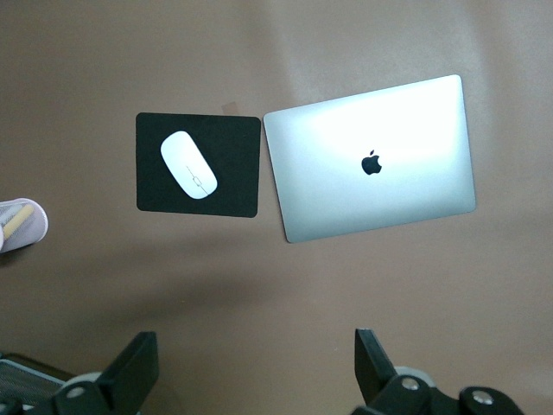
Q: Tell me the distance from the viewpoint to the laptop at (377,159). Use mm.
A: 523
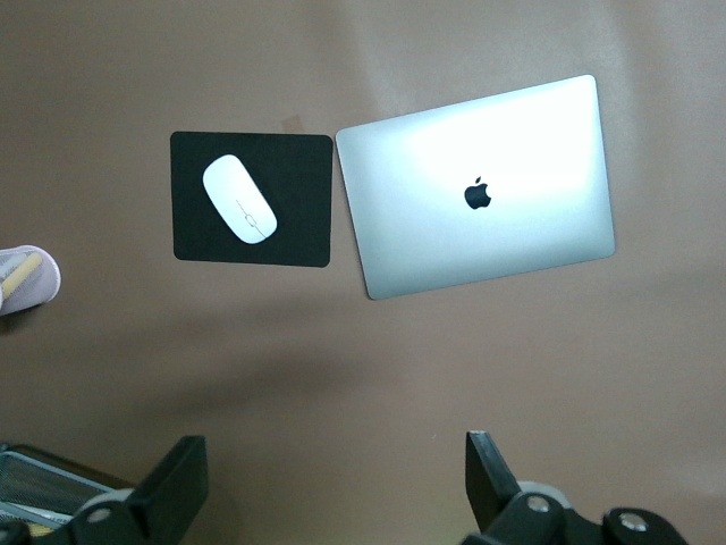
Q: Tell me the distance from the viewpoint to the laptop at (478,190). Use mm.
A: 524
